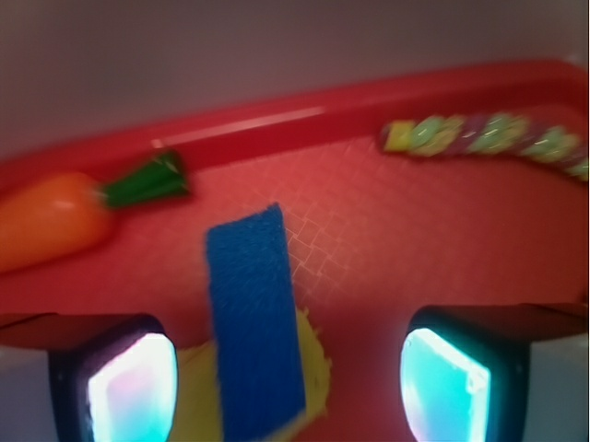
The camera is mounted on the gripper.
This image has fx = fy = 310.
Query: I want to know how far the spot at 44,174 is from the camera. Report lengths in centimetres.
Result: roughly 11.9 centimetres
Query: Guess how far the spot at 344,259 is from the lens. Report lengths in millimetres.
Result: roughly 132 millimetres
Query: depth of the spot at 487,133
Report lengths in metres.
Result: roughly 0.130 metres
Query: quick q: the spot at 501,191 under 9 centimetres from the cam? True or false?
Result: false
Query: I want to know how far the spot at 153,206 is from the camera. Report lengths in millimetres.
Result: roughly 130 millimetres
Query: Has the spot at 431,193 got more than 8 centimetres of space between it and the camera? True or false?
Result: true
